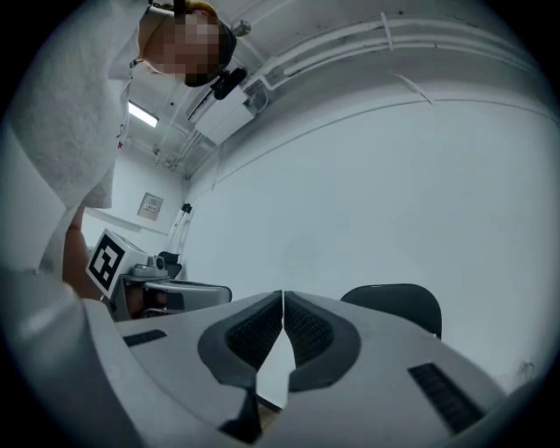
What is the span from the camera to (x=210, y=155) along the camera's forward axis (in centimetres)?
215.0

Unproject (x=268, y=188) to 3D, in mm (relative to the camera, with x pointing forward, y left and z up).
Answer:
(965, 96, 255)

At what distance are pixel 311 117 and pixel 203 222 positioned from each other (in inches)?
63.06

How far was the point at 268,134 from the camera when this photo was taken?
1260 mm

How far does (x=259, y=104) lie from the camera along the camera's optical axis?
4.468 ft

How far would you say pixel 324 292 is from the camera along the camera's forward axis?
0.538 metres

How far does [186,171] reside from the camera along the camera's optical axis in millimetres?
2551

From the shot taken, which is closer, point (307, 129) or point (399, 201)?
point (399, 201)

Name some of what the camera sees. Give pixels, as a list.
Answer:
- backrest (394,301)

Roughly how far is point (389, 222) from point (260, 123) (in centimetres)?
182.0

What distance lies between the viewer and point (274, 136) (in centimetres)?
118.1

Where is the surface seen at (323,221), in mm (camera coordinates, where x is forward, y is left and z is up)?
(650, -213, 5)

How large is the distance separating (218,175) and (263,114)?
3.561 ft

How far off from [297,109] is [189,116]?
56.36 inches

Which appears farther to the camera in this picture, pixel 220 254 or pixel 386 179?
pixel 220 254

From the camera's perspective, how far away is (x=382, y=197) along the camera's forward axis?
1.689ft

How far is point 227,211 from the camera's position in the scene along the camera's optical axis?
1210 millimetres

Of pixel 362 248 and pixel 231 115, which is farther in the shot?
pixel 231 115
